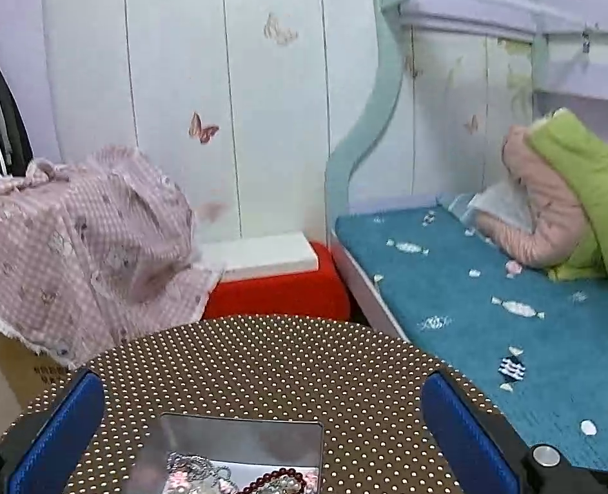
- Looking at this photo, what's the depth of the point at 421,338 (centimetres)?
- About 95.7cm.
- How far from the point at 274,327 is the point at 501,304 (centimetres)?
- About 81.5cm.
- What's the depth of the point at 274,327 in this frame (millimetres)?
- About 549mm.
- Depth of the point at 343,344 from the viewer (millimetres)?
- About 506mm.
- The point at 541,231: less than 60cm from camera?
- Nope.
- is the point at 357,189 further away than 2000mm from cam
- Nope.
